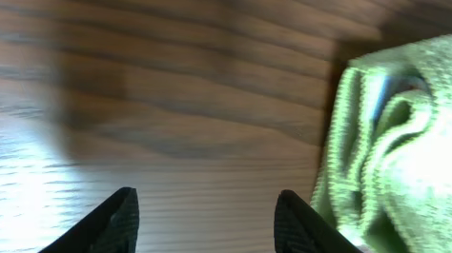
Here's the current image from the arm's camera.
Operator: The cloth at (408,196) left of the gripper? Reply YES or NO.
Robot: NO
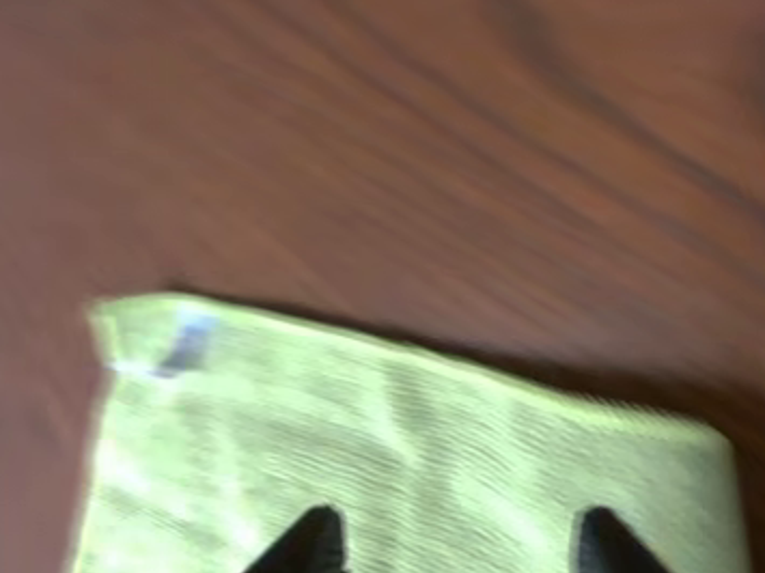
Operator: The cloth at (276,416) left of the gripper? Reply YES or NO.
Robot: YES
